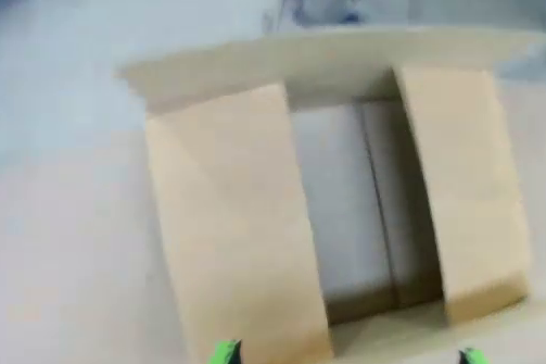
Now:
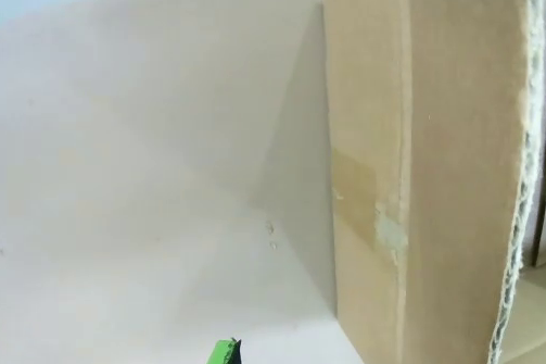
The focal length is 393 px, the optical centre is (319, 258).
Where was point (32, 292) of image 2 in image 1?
[18, 307]
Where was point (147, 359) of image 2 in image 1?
[77, 363]
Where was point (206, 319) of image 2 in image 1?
[112, 338]
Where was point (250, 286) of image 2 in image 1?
[137, 316]
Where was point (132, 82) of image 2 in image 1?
[73, 190]
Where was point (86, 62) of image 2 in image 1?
[53, 180]
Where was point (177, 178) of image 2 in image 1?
[94, 244]
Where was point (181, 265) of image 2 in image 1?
[97, 298]
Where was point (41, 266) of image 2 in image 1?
[24, 291]
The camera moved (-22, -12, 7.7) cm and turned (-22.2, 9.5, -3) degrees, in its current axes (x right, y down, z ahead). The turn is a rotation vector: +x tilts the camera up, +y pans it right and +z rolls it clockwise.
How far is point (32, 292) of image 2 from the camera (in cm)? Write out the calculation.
Same point in image 1: (18, 307)
Lens distortion: too large to triangulate
Depth by eye ≈ 22.7 cm
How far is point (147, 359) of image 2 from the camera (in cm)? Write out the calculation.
Same point in image 1: (77, 363)
Lens distortion: too large to triangulate
Depth by eye ≈ 28.3 cm
